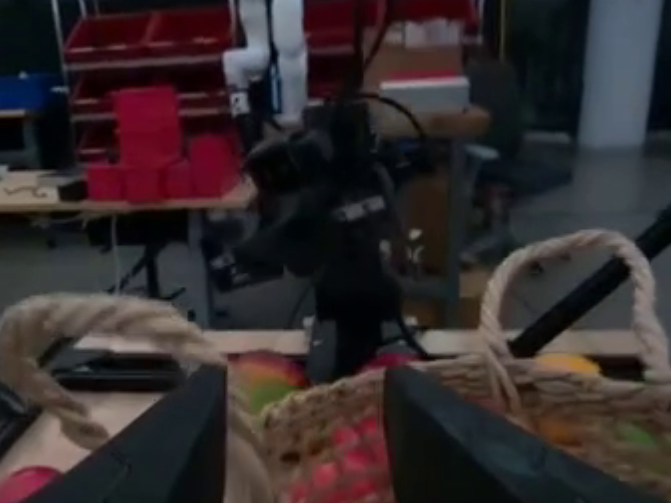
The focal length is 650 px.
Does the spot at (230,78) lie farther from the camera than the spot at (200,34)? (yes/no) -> No
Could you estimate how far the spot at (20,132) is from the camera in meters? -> 3.51
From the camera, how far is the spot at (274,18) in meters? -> 2.04
